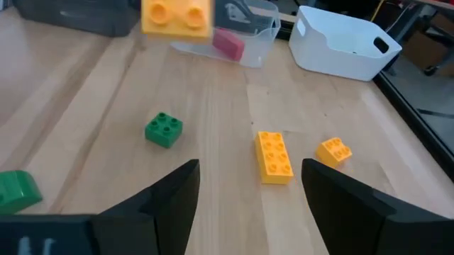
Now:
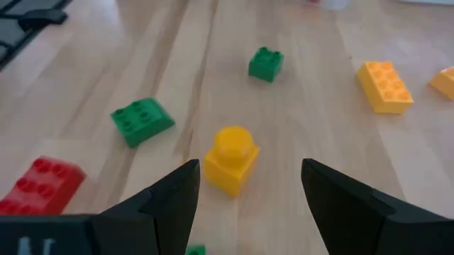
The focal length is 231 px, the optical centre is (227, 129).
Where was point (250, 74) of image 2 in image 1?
[147, 139]
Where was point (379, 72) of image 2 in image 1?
[269, 144]
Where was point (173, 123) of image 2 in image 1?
[41, 199]
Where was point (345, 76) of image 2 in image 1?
[243, 142]
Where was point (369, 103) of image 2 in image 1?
[260, 172]
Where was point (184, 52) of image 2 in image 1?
[81, 109]
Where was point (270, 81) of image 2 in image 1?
[167, 147]
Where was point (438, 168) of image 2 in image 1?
[308, 243]
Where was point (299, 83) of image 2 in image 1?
[196, 150]
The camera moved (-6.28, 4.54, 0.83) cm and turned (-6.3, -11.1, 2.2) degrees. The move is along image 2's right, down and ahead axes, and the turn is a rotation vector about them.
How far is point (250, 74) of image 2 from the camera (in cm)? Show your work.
Match in image 1: (147, 139)
Lens distortion: small
Corrected for the turn = (147, 139) rotated by (6.3, 11.1, -2.2) degrees = (194, 116)
Parallax in x = 194 - 250 = -56 px
Pixels from centre = 194 - 227 = -33 px
Depth = (focal length * move right - pixels from centre * move ahead) / parallax = (231 * (-6.28) - (-33) * 0.83) / (-56) = (-1450.68 - (-27.39)) / (-56) = -1423.29 / (-56) = 25.4 cm
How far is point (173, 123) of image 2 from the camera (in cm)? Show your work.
Match in image 1: (41, 199)
Lens distortion: small
Corrected for the turn = (41, 199) rotated by (6.3, 11.1, -2.2) degrees = (111, 171)
Parallax in x = 111 - 173 = -62 px
Pixels from centre = 111 - 227 = -116 px
Depth = (focal length * move right - pixels from centre * move ahead) / parallax = (231 * (-6.28) - (-116) * 0.83) / (-62) = (-1450.68 - (-96.28)) / (-62) = -1354.4 / (-62) = 21.8 cm
